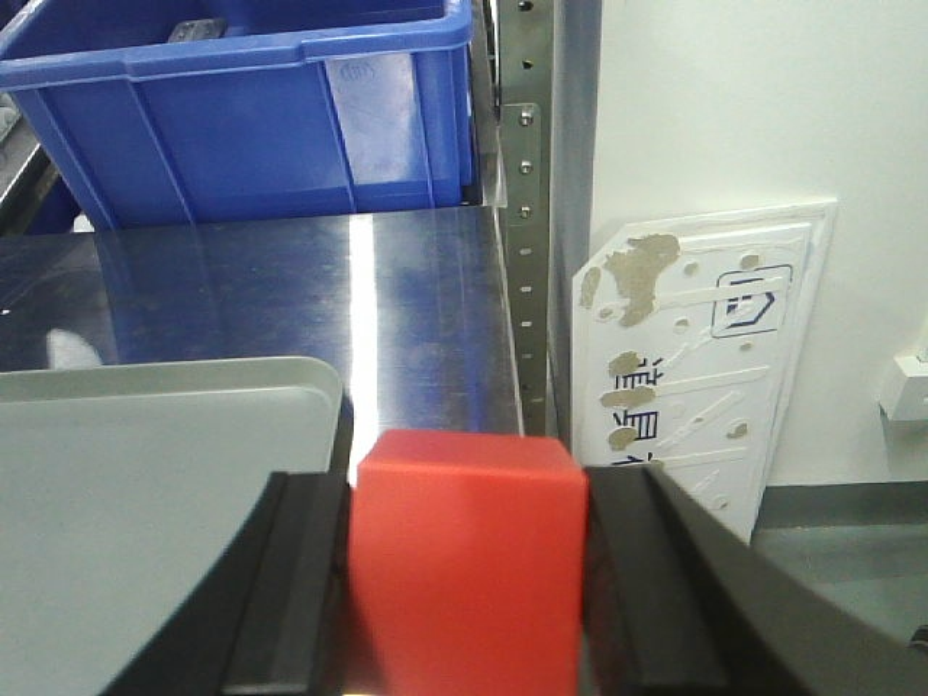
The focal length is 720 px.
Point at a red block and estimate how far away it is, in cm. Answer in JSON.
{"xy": [467, 558], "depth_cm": 9.5}
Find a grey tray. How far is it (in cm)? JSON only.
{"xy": [145, 479], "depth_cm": 38.8}
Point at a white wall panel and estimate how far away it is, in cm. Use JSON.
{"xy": [696, 363], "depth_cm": 94.2}
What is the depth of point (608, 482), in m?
0.109
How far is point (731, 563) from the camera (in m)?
0.087
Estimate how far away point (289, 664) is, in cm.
7.8
